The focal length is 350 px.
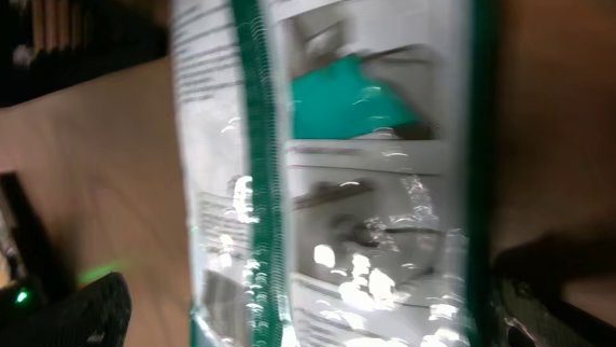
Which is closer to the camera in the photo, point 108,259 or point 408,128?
point 408,128

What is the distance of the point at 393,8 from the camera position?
0.095 meters

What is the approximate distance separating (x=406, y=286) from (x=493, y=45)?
70mm

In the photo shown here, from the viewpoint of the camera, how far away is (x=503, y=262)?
0.094 m

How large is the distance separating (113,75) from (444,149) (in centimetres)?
21.9

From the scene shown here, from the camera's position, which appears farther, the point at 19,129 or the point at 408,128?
the point at 19,129

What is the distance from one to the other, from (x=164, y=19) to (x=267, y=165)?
10.4 centimetres

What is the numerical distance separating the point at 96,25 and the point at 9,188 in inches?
17.41

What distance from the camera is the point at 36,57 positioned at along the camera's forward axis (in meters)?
0.127

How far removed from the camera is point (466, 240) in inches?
3.76

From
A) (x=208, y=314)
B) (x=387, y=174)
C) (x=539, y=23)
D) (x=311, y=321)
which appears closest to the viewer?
(x=539, y=23)

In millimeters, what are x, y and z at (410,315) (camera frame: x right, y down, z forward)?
(31, 43, 107)

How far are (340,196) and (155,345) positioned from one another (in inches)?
8.29

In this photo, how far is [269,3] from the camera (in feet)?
0.384

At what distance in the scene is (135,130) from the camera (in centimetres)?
21.8

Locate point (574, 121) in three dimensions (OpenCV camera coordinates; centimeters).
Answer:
(6.1, -1.2, 8.1)

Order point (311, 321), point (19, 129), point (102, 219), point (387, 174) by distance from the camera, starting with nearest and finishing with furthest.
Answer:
point (387, 174), point (311, 321), point (102, 219), point (19, 129)

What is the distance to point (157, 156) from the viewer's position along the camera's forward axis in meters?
0.204

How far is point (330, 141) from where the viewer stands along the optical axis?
0.113m

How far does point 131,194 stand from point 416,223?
0.661 feet

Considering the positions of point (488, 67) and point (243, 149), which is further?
point (243, 149)

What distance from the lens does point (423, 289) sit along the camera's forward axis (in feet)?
0.339

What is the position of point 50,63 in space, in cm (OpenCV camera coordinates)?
(-10.0, -4.3, 13.2)
